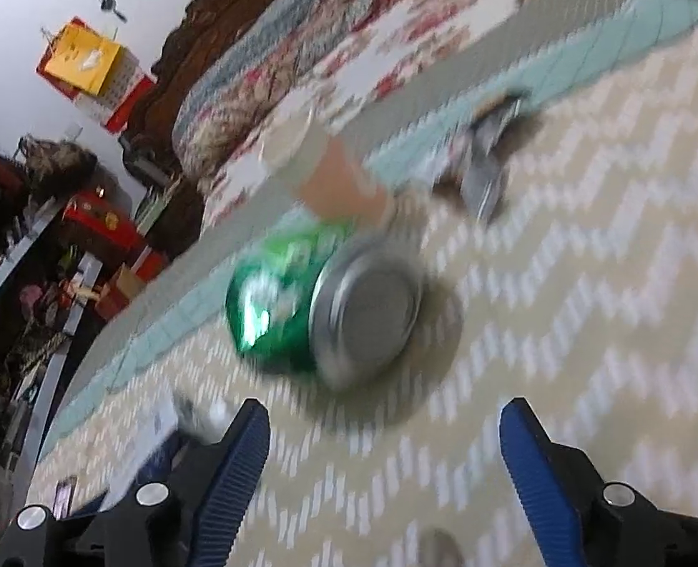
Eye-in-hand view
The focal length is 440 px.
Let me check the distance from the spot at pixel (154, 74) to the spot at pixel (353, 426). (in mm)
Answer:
Around 2369 millimetres, point to point.
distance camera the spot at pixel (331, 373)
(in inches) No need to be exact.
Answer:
The depth is 7 inches.
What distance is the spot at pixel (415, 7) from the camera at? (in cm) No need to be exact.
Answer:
I'd say 102 centimetres.
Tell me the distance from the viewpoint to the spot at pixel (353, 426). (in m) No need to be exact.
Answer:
The camera is 0.19 metres from the spot at pixel (353, 426).
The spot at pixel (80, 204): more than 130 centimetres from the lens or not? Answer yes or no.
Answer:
Yes.
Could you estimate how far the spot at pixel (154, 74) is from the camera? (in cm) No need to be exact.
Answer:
It's about 198 centimetres away.
